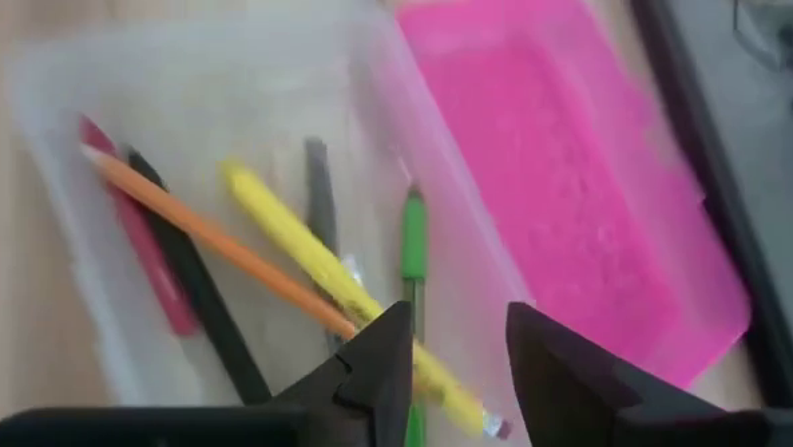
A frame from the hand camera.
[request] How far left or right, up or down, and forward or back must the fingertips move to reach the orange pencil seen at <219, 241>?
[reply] 8.3 centimetres to the left, 0.1 centimetres up, 5.2 centimetres forward
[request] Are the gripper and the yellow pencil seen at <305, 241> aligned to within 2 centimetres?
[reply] no
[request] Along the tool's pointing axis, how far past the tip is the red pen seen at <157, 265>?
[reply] 4.4 centimetres
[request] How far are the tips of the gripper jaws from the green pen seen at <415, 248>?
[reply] 7.9 centimetres
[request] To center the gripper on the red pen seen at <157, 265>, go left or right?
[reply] left
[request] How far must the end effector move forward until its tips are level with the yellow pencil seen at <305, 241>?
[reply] 5.9 centimetres
